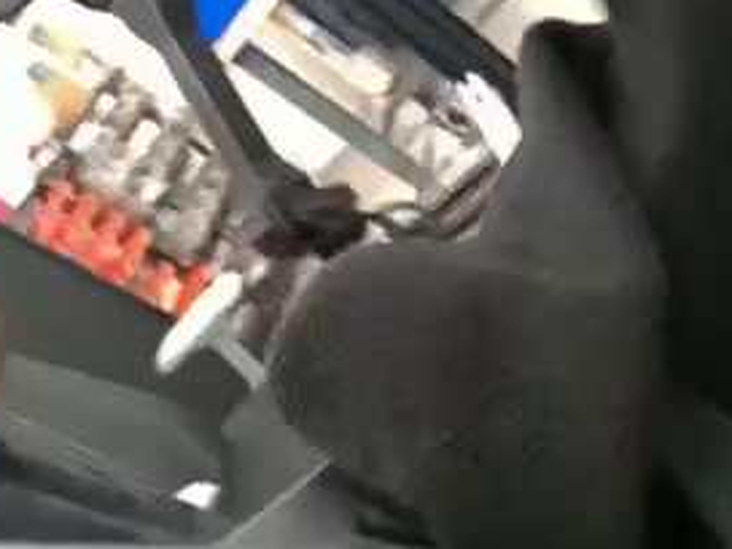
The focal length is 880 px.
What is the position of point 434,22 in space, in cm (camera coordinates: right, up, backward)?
(5.2, 19.0, -64.7)

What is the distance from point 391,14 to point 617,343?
611mm

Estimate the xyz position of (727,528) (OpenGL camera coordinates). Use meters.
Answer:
(0.026, -0.018, -0.061)

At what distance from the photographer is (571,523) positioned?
0.213ft

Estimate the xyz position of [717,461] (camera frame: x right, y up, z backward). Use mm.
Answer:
(29, -15, -70)

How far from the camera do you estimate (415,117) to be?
2.892 metres

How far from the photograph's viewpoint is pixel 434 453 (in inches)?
2.59

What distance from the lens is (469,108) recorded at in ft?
2.207

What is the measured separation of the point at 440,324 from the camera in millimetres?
68

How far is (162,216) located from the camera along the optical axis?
3279 mm

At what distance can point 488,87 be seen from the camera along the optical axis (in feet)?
2.169

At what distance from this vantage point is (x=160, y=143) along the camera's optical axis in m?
3.379

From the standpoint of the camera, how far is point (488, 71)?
2.172 feet
